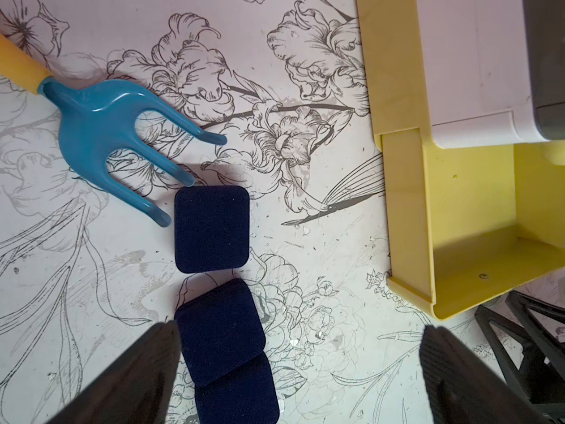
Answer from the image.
| the hand fork distance from lens | 8.2 inches |
| lateral correction for the hand fork | 5.4 inches to the left |
